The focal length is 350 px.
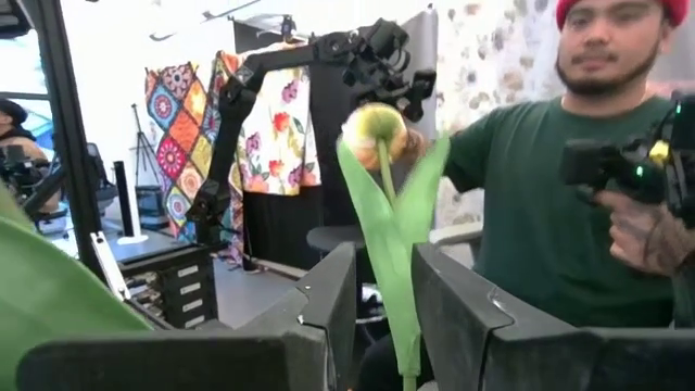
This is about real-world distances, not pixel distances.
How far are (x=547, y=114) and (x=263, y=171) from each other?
2.318 m

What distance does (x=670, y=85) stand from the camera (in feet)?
3.971

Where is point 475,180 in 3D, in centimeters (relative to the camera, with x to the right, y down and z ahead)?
(27.2, -4.0, 77.1)

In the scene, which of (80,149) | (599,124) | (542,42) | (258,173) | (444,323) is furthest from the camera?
(258,173)

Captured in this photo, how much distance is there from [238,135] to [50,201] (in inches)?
14.18

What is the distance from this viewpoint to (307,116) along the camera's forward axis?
2.434 meters

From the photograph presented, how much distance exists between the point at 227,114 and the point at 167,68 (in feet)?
9.174

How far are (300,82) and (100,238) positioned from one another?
1964 millimetres

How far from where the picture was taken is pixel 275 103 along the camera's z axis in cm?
254.0

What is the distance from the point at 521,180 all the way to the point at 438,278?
64.6cm

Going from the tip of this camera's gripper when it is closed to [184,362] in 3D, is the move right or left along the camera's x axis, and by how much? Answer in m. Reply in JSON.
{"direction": "left", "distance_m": 0.027}

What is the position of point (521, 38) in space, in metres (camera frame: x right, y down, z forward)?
(0.758, -0.712, 1.549)

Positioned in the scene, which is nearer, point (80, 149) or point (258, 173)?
point (80, 149)

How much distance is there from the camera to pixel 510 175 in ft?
2.192

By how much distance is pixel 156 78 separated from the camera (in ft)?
10.244

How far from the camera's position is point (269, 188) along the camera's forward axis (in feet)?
8.849

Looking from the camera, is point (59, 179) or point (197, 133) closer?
point (59, 179)

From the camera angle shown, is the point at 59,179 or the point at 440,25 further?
the point at 440,25

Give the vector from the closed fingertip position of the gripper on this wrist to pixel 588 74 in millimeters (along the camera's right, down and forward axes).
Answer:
(374, -221, 454)

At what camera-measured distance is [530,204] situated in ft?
2.108

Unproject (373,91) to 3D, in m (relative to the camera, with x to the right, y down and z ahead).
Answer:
(0.041, -0.199, 0.653)

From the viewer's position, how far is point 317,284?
7.6cm

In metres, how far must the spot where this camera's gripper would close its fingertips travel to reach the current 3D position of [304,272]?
2.771

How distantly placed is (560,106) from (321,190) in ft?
6.585

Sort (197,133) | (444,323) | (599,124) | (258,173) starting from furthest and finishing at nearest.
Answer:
(197,133)
(258,173)
(599,124)
(444,323)

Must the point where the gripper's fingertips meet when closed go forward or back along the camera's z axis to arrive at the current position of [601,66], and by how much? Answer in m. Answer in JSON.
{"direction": "forward", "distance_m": 0.441}

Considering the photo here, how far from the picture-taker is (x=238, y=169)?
113.43 inches
